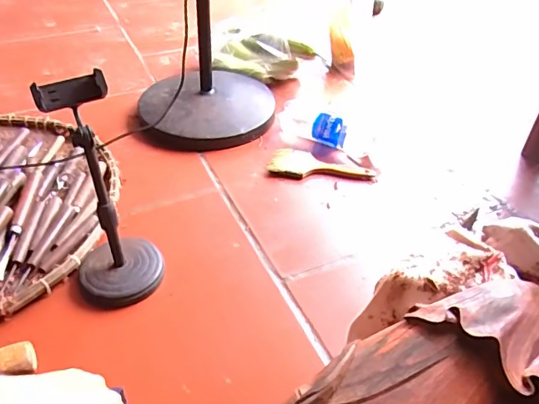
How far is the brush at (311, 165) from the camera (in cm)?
83.5
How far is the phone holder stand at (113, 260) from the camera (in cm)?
57.2
